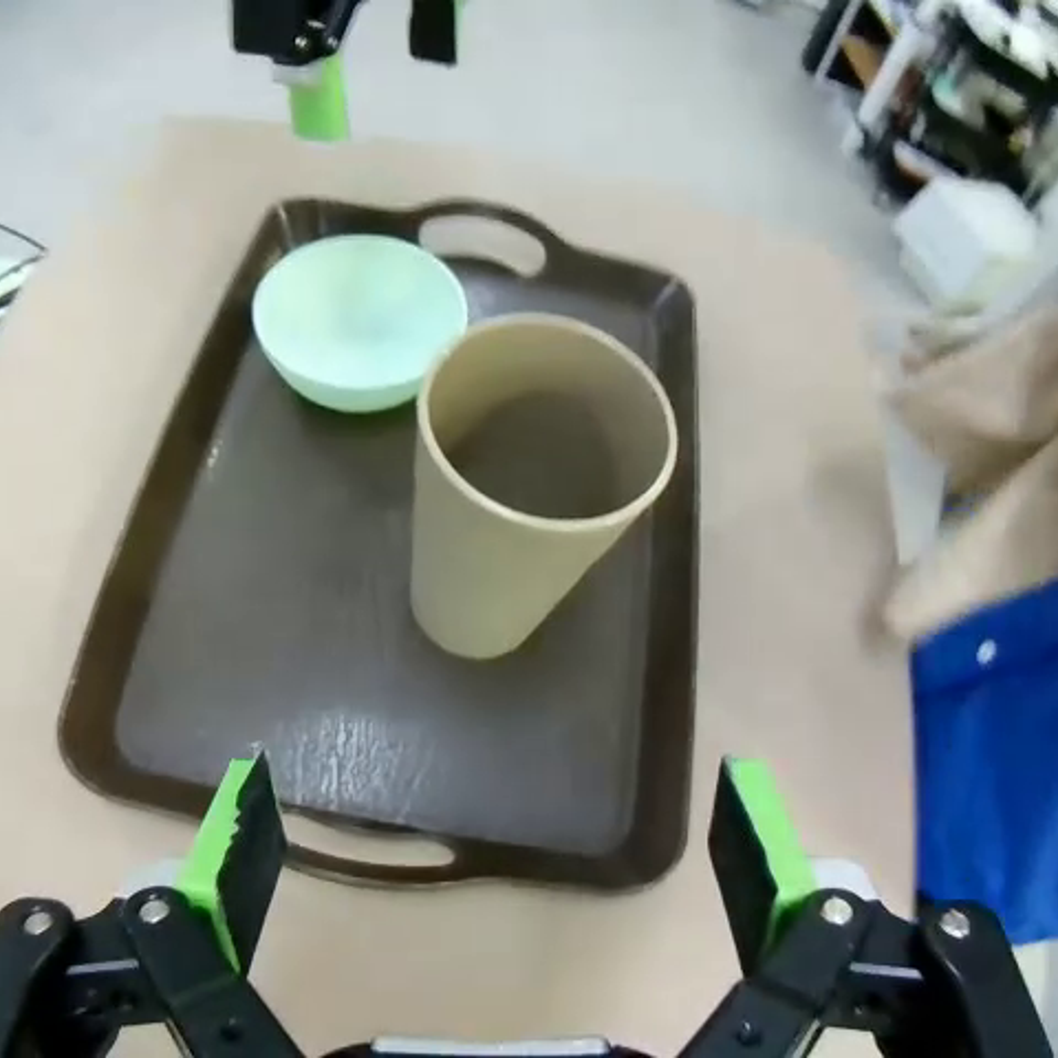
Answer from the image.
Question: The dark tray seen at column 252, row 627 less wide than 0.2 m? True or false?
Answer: False.

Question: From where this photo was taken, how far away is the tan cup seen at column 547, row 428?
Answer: Approx. 0.328 m.

